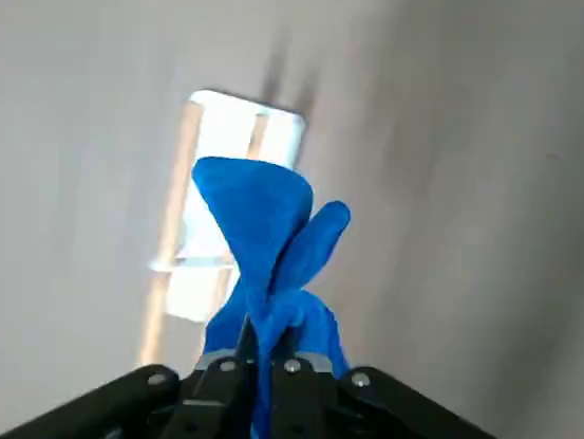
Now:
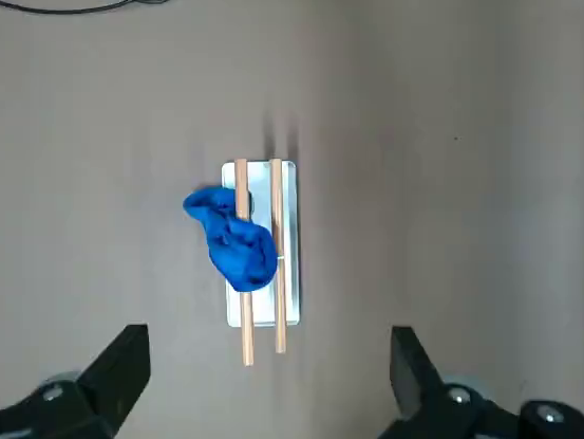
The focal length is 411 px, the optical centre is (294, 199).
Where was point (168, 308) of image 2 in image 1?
[84, 258]
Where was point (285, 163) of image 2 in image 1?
[293, 117]
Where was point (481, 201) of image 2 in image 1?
[551, 256]
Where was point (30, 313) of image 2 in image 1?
out of view
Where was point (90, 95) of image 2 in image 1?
out of view
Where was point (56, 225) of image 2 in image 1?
out of view
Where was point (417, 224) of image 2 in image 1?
[449, 258]
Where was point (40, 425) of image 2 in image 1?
on the gripper
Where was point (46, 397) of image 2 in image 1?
on the gripper
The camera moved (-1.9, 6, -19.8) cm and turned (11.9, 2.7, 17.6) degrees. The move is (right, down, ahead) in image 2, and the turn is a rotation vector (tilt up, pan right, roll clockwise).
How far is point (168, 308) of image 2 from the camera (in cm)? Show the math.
In image 1: (84, 258)
Lens distortion: small
Corrected for the turn = (84, 258) rotated by (-11.9, -2.7, -17.6) degrees = (87, 422)
Shift in y = 422 - 308 = 114 px
Pixels from centre = 422 - 199 = 223 px
Depth = (focal length · move down - pixels from centre · move ahead) / shift = (411 · 6 - 223 · (-19.8)) / 114 = (2466 - (-4415.4)) / 114 = 6881.4 / 114 = 60.4 cm
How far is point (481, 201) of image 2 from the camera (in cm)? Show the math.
In image 1: (551, 256)
Lens distortion: small
Corrected for the turn = (551, 256) rotated by (-11.9, -2.7, -17.6) degrees = (550, 263)
Shift in x = 550 - 481 = 69 px
Pixels from centre = 550 - 294 = 256 px
Depth = (focal length · move right - pixels from centre · move ahead) / shift = (411 · (-1.9) - 256 · (-19.8)) / 69 = (-780.9 - (-5068.8)) / 69 = 4287.9 / 69 = 62.1 cm
